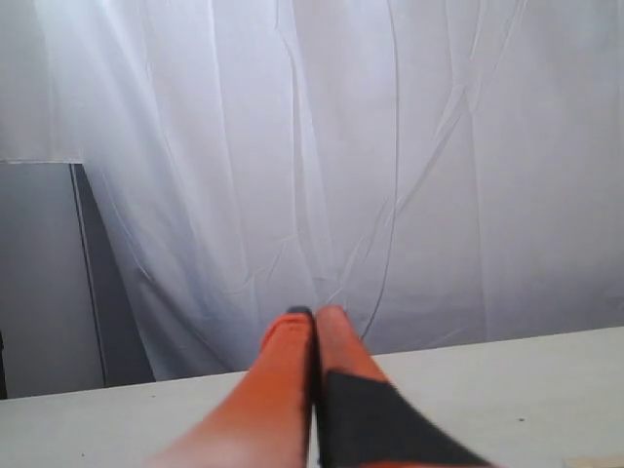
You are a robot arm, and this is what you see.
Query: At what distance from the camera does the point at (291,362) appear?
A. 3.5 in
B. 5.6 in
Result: A.
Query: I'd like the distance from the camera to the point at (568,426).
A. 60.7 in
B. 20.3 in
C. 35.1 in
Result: B.
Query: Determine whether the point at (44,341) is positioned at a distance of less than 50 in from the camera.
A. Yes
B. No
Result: A.
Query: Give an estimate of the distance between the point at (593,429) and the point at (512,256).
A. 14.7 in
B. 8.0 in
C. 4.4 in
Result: A.
